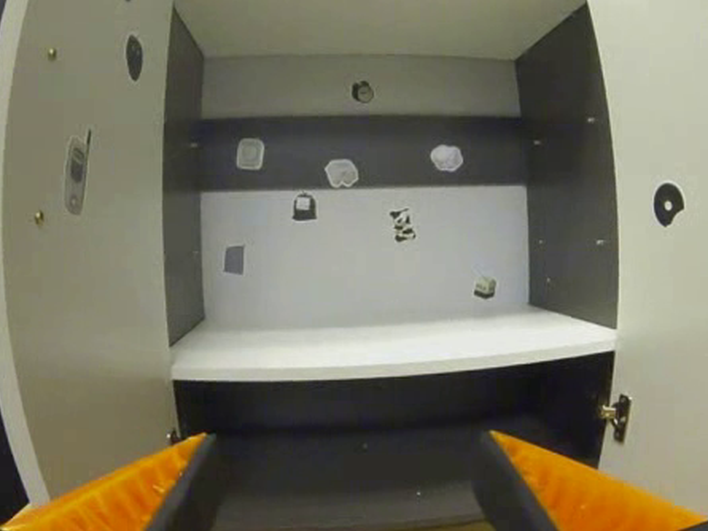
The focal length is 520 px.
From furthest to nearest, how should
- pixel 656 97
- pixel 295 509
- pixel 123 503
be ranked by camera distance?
pixel 295 509
pixel 656 97
pixel 123 503

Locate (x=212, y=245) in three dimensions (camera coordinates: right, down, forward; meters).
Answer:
(-0.208, -0.031, 0.728)

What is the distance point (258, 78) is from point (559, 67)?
434 mm

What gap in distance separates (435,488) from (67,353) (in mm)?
485

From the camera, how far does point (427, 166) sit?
0.74m

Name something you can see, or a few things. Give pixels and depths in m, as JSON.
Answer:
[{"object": "shoe cabinet", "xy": [368, 118], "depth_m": 0.726}]

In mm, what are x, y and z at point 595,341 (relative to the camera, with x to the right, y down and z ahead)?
(258, 97, 498)

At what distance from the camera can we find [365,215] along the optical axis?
2.447ft

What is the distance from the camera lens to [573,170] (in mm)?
599

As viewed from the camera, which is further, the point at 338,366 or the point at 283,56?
the point at 283,56

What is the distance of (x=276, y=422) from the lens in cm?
77.0

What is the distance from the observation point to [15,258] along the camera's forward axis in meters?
0.20

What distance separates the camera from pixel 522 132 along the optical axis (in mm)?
741

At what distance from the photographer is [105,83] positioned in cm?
30.5

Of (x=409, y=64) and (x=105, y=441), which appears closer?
(x=105, y=441)

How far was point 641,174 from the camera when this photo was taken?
430mm

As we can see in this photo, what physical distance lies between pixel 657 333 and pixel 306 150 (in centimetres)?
54.2

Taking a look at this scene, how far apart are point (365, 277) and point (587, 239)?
32.8 centimetres
